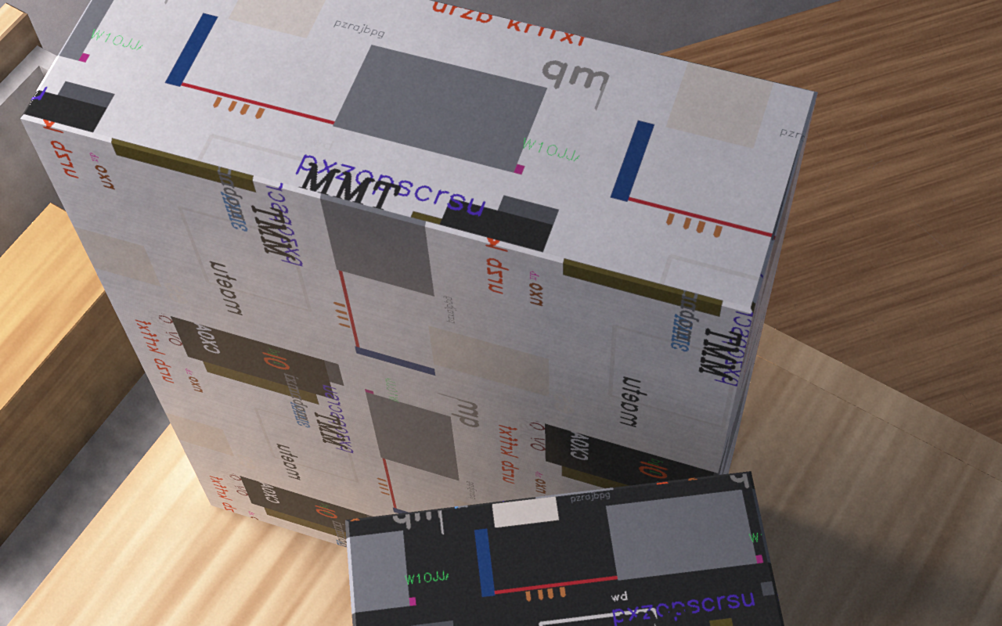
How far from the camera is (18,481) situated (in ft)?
2.089

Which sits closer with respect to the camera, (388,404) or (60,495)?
(388,404)

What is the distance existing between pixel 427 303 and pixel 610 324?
0.146 ft

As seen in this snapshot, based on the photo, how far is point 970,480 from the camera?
523 mm

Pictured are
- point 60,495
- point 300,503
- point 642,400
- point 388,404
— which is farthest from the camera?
point 60,495

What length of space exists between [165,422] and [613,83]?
39.0cm

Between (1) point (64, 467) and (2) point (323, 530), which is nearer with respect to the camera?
(2) point (323, 530)

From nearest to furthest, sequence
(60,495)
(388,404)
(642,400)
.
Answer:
1. (642,400)
2. (388,404)
3. (60,495)

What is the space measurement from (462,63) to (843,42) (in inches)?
31.67

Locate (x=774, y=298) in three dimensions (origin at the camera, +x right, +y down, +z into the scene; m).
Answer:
(0.174, -0.009, 0.994)

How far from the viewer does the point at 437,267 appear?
13.19 inches

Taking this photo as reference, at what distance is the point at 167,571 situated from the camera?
0.516 m

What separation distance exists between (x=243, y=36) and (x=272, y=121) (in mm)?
25

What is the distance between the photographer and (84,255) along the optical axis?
0.635 meters

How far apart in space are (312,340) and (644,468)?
8.8 cm

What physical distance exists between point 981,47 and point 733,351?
2.753ft

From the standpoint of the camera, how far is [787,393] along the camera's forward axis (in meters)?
0.542

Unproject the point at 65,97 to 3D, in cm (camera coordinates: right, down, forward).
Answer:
(-9.5, -4.7, 34.1)

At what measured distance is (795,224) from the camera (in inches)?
40.20

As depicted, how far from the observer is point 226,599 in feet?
1.676

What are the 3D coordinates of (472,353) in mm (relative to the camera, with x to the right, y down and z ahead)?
(-7, 9, 365)

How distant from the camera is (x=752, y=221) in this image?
31.9cm
